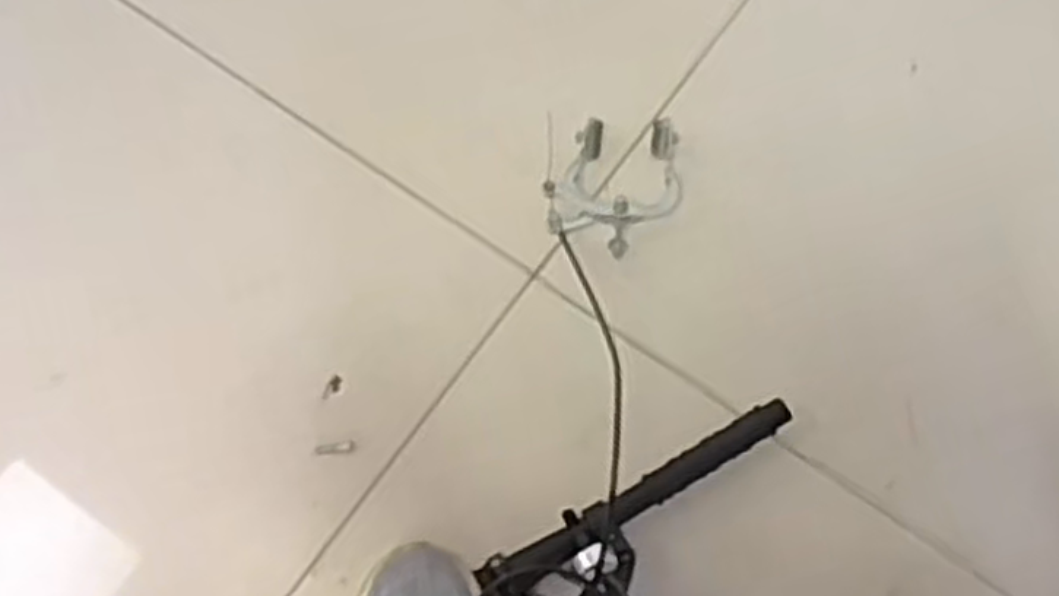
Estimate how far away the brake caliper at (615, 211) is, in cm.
95.6
